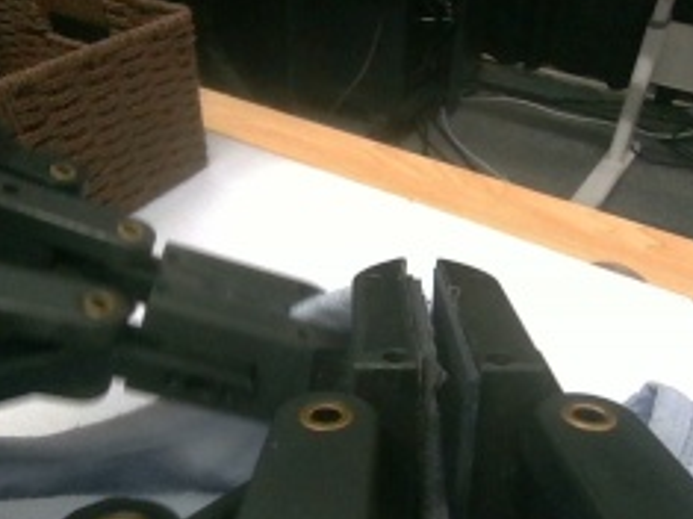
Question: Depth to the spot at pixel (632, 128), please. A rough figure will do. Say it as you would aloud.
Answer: One hundred sixty-three centimetres.

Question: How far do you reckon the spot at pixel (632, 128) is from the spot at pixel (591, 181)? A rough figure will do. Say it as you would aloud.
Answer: Eighteen centimetres.

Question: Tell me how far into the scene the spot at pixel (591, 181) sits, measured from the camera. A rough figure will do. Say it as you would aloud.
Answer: One hundred sixty-two centimetres.

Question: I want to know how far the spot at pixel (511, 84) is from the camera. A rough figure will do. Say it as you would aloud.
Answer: Two hundred fifteen centimetres.

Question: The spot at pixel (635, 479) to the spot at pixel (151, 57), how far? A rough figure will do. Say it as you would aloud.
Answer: Forty-three centimetres.

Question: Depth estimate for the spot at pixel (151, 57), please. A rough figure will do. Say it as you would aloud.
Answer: Forty-two centimetres.

